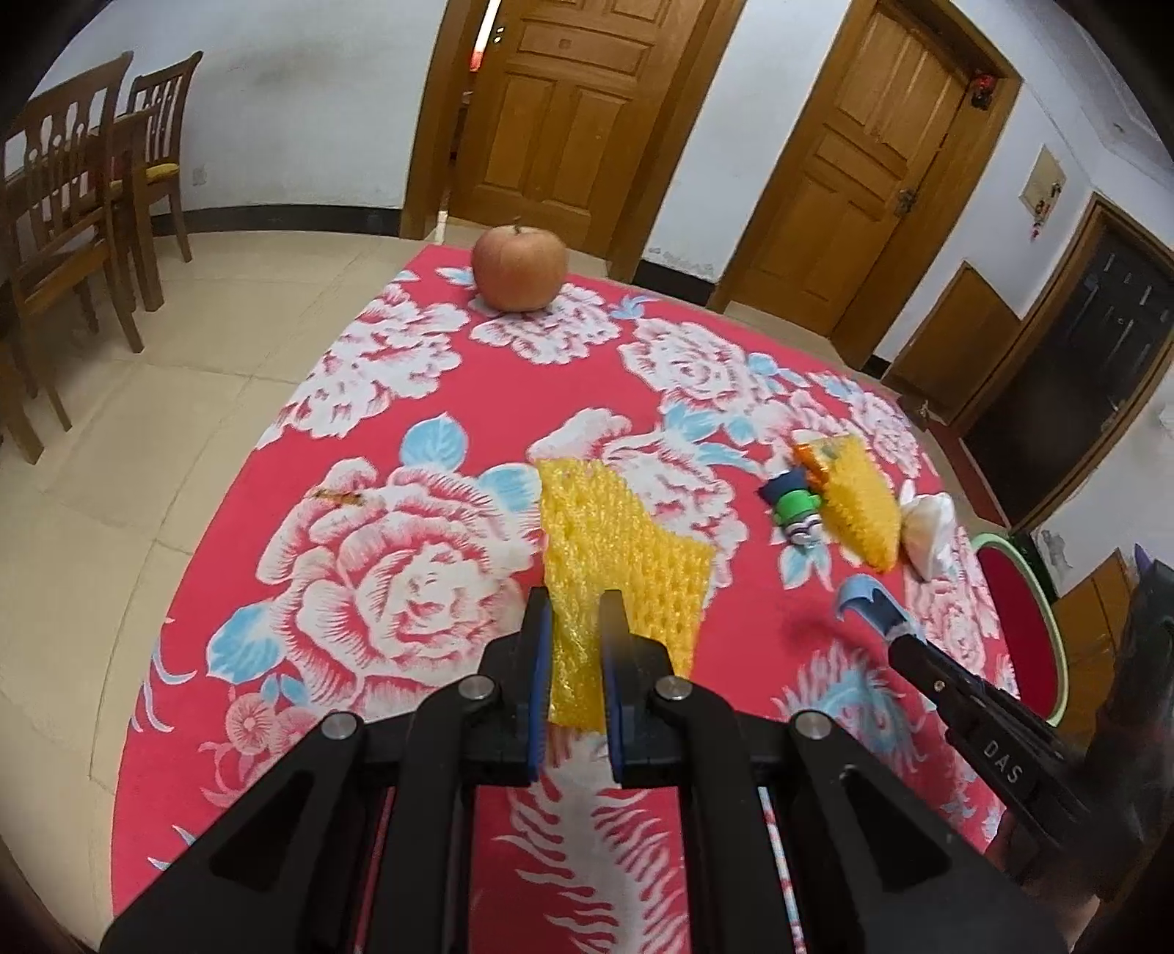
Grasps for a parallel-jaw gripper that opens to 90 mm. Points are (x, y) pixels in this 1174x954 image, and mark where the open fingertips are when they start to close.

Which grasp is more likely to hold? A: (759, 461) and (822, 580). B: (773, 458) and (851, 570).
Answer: A

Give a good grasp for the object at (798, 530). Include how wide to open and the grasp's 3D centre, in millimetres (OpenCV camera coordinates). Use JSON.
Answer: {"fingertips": [[782, 467], [797, 569]], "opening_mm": 80, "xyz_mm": [122, 17, 245]}

